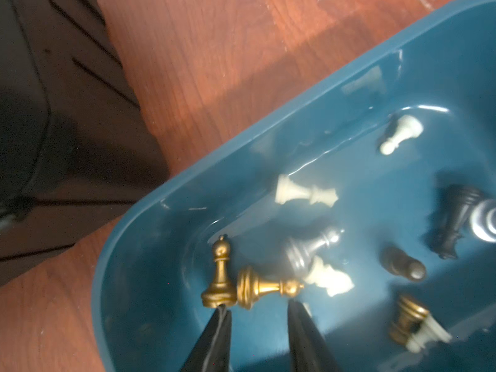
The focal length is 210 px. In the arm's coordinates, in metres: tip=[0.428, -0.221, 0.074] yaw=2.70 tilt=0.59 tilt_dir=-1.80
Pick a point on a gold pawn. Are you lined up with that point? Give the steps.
Gold pawn: pixel (267, 287)
Going straight down, the gripper lands at: (273, 271)
Error right in the picture: about -0.002 m
Error up in the picture: about -0.007 m
Picture right, in the arm's axes = (cos(yaw), sin(yaw)) = (cos(2.70), sin(2.70)) = (-0.904, 0.427)
Picture up, in the arm's axes = (-sin(yaw), cos(yaw)) = (-0.427, -0.904)
Move = error right * picture right + error up * picture up = -0.002 * (-0.904, 0.427) + (-0.007) * (-0.427, -0.904) = (0.005, 0.005) m
Goal = tip + move = (0.428, -0.221) + (0.005, 0.005) = (0.433, -0.216) m
Distance to move = sqrt(0.005^2 + 0.005^2) = 0.007 m
Lined up (within 0.02 m)? 0.007 < 0.02, so yes
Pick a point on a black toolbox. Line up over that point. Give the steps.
Black toolbox: pixel (16, 129)
Going straight down, the gripper lands at: (273, 271)
Error right in the picture: about -0.065 m
Error up in the picture: about 0.063 m
Picture right, in the arm's axes = (cos(yaw), sin(yaw)) = (cos(2.70), sin(2.70)) = (-0.904, 0.427)
Picture up, in the arm's axes = (-sin(yaw), cos(yaw)) = (-0.427, -0.904)
Move = error right * picture right + error up * picture up = -0.065 * (-0.904, 0.427) + 0.063 * (-0.427, -0.904) = (0.032, -0.085) m
Goal = tip + move = (0.428, -0.221) + (0.032, -0.085) = (0.460, -0.306) m
Distance to move = sqrt(0.032^2 + (-0.085)^2) = 0.091 m
Lined up to begin with (within 0.02 m)? 0.091 >= 0.02, so no
